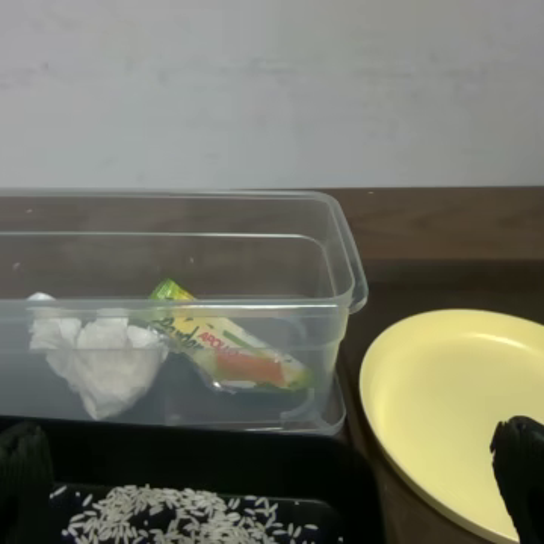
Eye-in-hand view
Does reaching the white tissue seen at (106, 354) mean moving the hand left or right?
left
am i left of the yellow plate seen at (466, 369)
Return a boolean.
true
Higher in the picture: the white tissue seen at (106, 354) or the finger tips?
the white tissue seen at (106, 354)
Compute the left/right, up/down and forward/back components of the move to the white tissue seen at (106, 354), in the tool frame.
left by 3.3 inches, down by 3.1 inches and forward by 5.6 inches
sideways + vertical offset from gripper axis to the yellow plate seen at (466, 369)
right by 5.5 inches and down by 5.5 inches
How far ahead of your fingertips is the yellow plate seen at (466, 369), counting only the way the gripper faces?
8.2 inches
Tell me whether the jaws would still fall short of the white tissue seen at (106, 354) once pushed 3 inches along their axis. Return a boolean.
true
